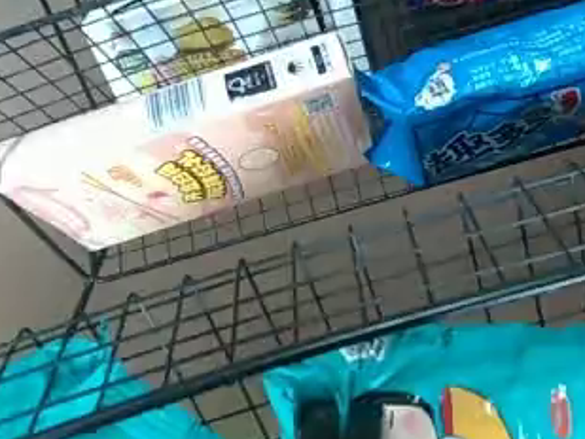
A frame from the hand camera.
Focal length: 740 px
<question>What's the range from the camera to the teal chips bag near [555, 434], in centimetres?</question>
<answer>The camera is 14.7 cm from the teal chips bag near [555, 434].</answer>
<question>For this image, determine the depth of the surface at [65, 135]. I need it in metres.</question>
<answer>Roughly 0.317 m from the viewpoint.</answer>
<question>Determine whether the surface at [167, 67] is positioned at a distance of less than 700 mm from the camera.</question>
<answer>Yep.</answer>
